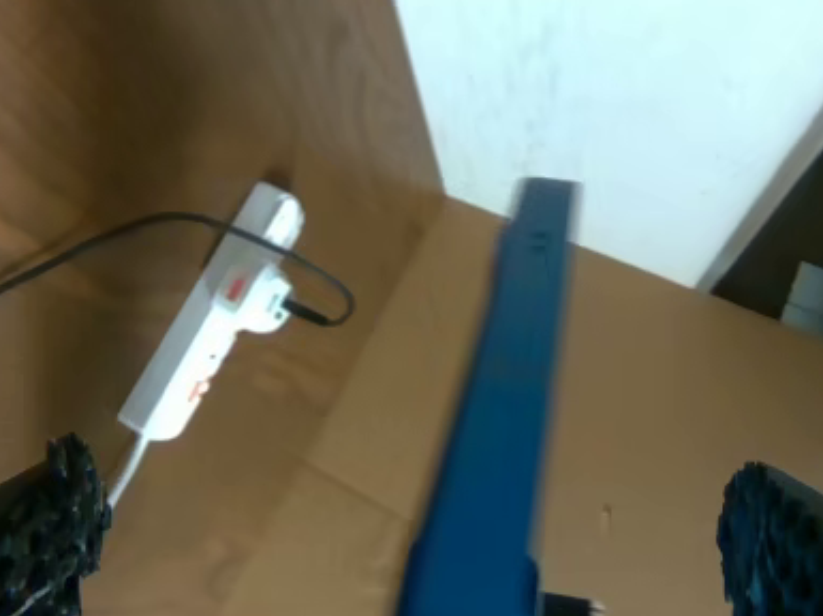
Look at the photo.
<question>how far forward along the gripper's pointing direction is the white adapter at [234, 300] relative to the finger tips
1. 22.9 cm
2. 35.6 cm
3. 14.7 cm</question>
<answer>2. 35.6 cm</answer>
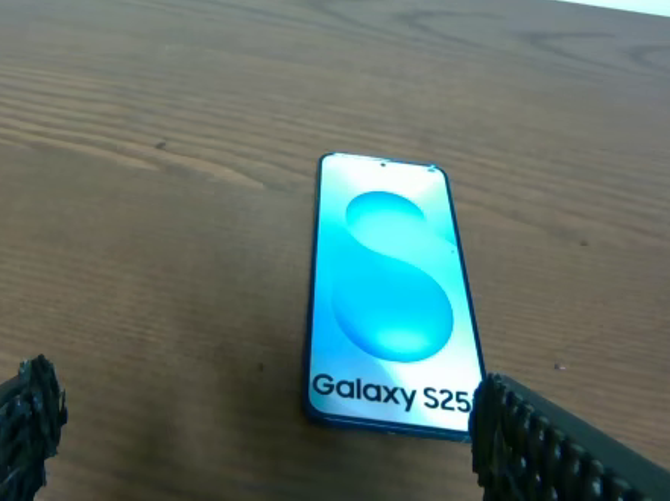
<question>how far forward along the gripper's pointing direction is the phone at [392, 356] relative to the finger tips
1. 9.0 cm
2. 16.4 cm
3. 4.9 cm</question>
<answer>1. 9.0 cm</answer>
